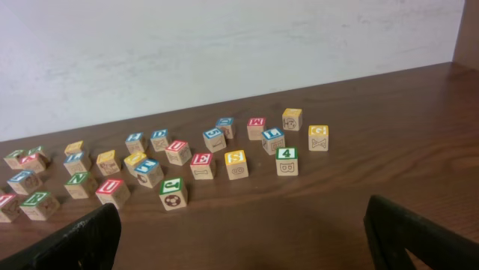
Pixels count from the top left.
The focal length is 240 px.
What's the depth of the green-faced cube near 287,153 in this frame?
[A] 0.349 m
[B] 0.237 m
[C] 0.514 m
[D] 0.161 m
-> A
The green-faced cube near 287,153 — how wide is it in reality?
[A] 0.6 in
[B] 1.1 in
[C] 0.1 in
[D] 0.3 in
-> B
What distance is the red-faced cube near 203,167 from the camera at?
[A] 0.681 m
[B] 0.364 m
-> B
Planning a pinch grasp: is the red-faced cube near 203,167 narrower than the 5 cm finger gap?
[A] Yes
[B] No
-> A
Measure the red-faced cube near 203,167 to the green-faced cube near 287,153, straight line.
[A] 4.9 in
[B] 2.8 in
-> A
